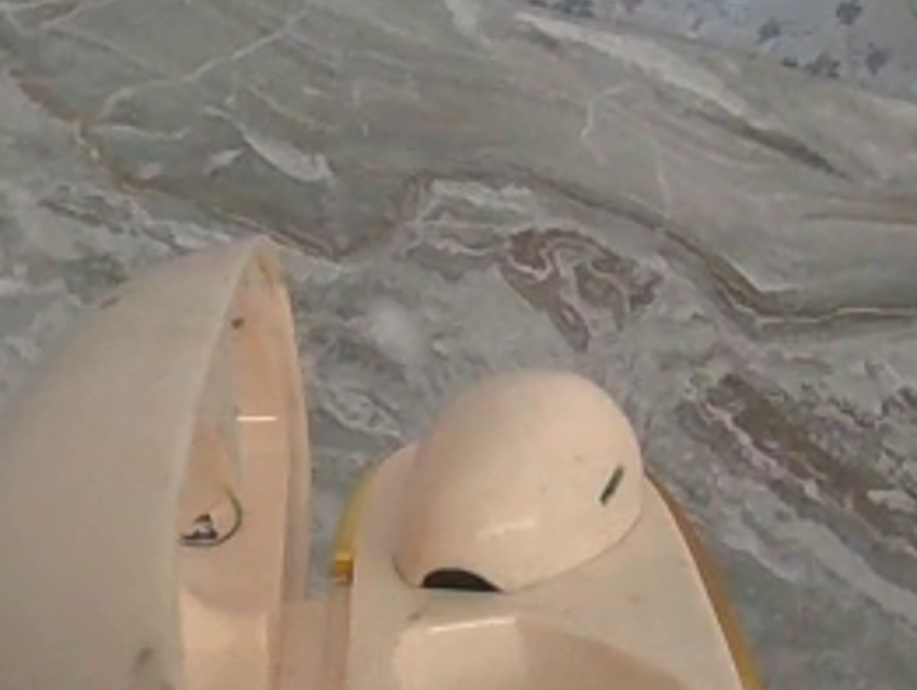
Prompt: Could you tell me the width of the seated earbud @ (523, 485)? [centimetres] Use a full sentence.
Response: The span of the seated earbud @ (523, 485) from edge to edge is 1.4 cm.

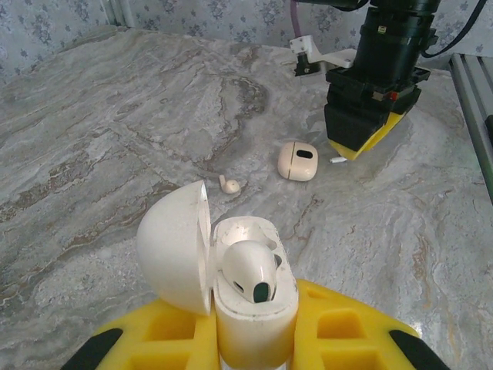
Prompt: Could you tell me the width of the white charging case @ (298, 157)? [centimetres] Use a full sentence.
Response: The span of the white charging case @ (298, 157) from edge to edge is 4.4 cm.

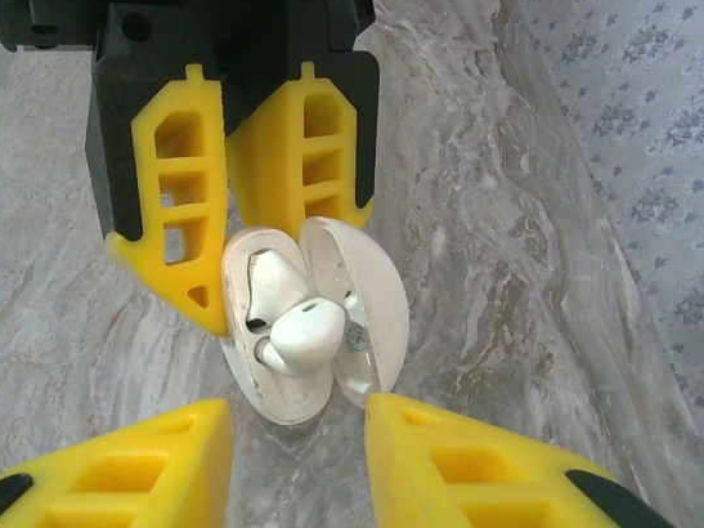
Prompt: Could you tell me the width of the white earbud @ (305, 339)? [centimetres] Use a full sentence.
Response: The span of the white earbud @ (305, 339) from edge to edge is 1.5 cm.

